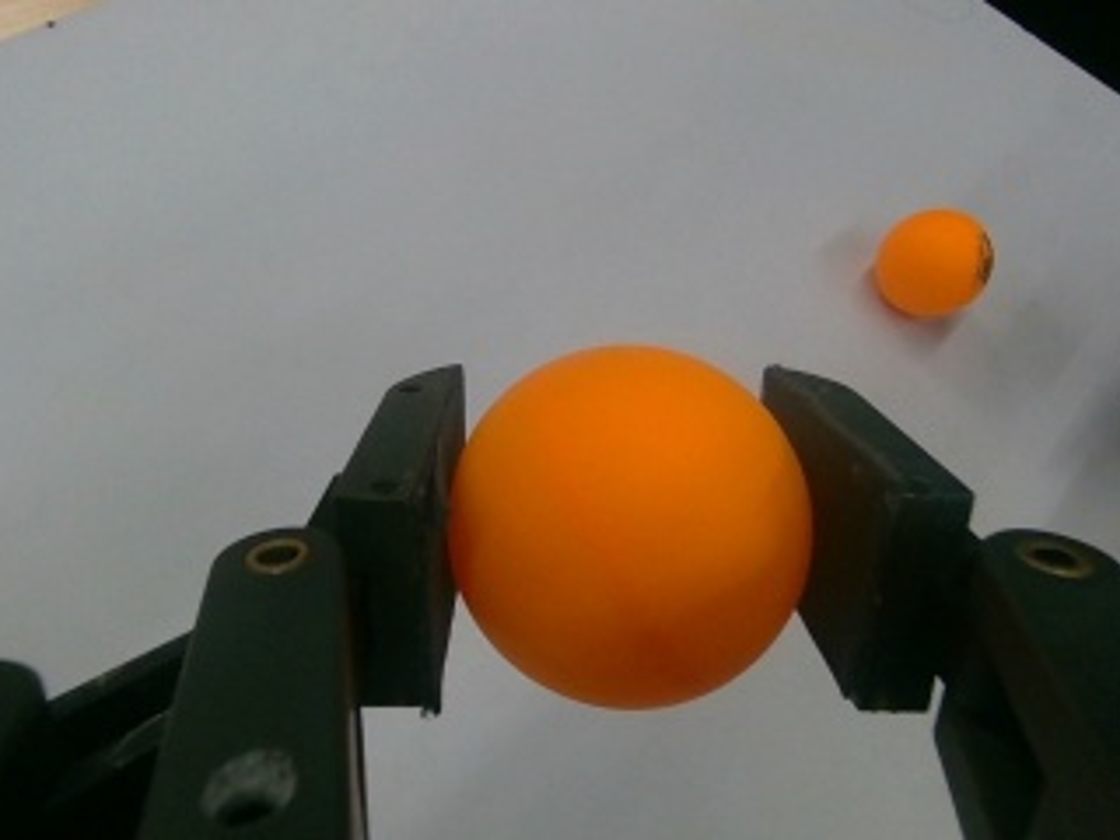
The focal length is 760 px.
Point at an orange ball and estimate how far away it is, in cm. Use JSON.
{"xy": [631, 519], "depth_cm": 8.0}
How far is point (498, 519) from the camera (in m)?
0.085
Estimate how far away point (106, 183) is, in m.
0.253
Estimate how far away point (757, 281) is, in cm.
29.3
